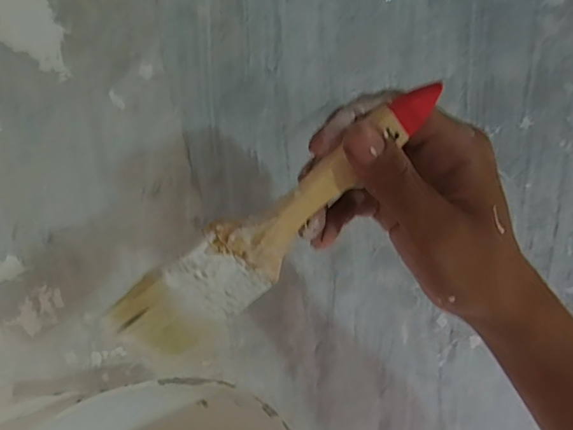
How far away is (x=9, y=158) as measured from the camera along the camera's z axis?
0.301 m

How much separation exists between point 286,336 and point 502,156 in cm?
24.3

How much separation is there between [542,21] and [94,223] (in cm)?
37.1

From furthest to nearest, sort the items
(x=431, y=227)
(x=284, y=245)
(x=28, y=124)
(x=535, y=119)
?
1. (x=535, y=119)
2. (x=28, y=124)
3. (x=284, y=245)
4. (x=431, y=227)

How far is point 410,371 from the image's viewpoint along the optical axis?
464 mm

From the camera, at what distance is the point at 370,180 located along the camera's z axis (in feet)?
0.675

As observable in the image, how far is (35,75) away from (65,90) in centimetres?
1.8

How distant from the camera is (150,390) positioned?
316 millimetres

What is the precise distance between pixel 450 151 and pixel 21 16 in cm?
25.0

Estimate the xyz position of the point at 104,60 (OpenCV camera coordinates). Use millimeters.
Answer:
(-113, -96, 298)

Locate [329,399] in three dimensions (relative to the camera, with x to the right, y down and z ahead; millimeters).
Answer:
(40, 170, 442)

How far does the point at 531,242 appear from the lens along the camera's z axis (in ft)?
1.496

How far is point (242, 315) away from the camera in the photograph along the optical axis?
1.290 ft

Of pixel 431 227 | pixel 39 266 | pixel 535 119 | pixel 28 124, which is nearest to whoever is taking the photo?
pixel 431 227

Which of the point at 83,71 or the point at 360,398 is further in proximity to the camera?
the point at 360,398

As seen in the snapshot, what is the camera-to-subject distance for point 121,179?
1.063 feet

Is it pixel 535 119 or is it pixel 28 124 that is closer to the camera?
pixel 28 124

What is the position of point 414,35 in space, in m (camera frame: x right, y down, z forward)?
(0.094, -0.132, 0.353)

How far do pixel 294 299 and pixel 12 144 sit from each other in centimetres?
23.4

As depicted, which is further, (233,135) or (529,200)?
(529,200)

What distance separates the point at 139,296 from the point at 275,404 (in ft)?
0.803

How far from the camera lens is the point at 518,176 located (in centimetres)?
42.5

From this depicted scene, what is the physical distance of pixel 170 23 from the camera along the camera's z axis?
30.2 cm
